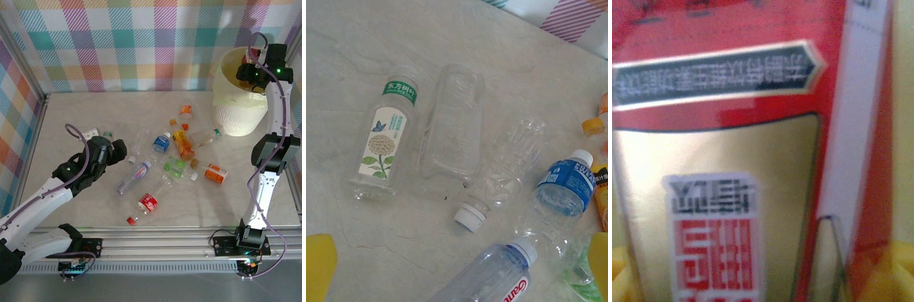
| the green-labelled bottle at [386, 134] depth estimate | 9.8 inches. |
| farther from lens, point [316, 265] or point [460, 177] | Point [460, 177]. |
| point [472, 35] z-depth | 17.2 inches. |
